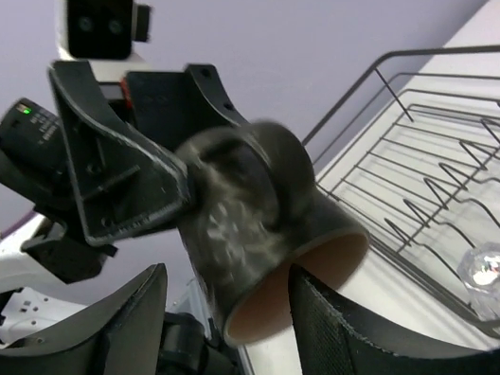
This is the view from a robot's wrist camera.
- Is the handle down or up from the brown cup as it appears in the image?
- up
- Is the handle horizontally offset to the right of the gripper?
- yes
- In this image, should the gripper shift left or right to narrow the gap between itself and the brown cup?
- right
